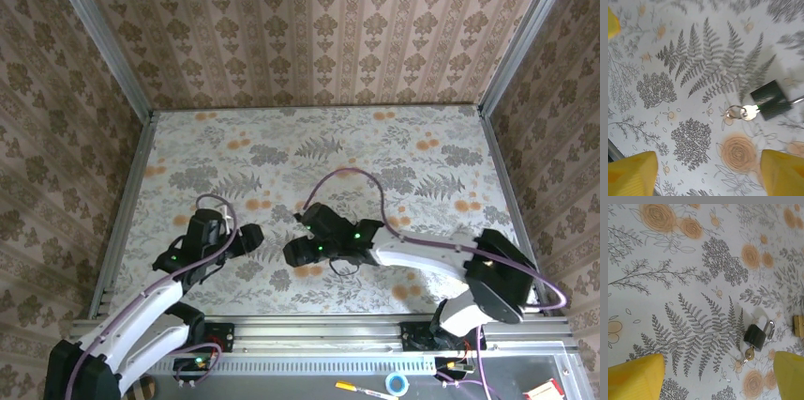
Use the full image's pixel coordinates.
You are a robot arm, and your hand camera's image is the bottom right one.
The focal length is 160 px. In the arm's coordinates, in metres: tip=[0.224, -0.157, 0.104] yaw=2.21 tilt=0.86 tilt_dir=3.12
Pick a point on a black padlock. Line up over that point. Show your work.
Black padlock: pixel (755, 337)
Where the gripper would land: (669, 348)
Gap right in the image ≈ 0.116 m
Gap up in the image ≈ 0.008 m
Image right, in the arm's axes = (cos(yaw), sin(yaw)) = (cos(2.21), sin(2.21)) = (-0.597, 0.803)
Image up, in the arm's axes = (-sin(yaw), cos(yaw)) = (-0.803, -0.597)
Move = gap right × image right + gap up × image up = 0.116 × (-0.597, 0.803) + 0.008 × (-0.803, -0.597) = (-0.076, 0.088) m
Target = tip + move = (0.224, -0.157) + (-0.076, 0.088) = (0.148, -0.069) m
Distance to move = √((-0.076)² + 0.088²) = 0.116 m
Lined up before moving (within 0.02 m)? 0.116 ≥ 0.02, so no
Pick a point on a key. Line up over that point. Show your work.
Key: pixel (749, 354)
Where the gripper would land: (669, 348)
Gap right in the image ≈ 0.114 m
Gap up in the image ≈ -0.015 m
Image right, in the arm's axes = (cos(yaw), sin(yaw)) = (cos(2.21), sin(2.21)) = (-0.597, 0.803)
Image up, in the arm's axes = (-sin(yaw), cos(yaw)) = (-0.803, -0.597)
Move = gap right × image right + gap up × image up = 0.114 × (-0.597, 0.803) + (-0.015) × (-0.803, -0.597) = (-0.056, 0.100) m
Target = tip + move = (0.224, -0.157) + (-0.056, 0.100) = (0.168, -0.057) m
Distance to move = √((-0.056)² + 0.100²) = 0.115 m
Lined up before moving (within 0.02 m)? 0.115 ≥ 0.02, so no
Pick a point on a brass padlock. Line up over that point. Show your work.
Brass padlock: pixel (802, 325)
Where the gripper would land: (669, 348)
Gap right in the image ≈ 0.239 m
Gap up in the image ≈ 0.027 m
Image right, in the arm's axes = (cos(yaw), sin(yaw)) = (cos(2.21), sin(2.21)) = (-0.597, 0.803)
Image up, in the arm's axes = (-sin(yaw), cos(yaw)) = (-0.803, -0.597)
Move = gap right × image right + gap up × image up = 0.239 × (-0.597, 0.803) + 0.027 × (-0.803, -0.597) = (-0.164, 0.176) m
Target = tip + move = (0.224, -0.157) + (-0.164, 0.176) = (0.060, 0.019) m
Distance to move = √((-0.164)² + 0.176²) = 0.241 m
Lined up before moving (within 0.02 m)? 0.241 ≥ 0.02, so no
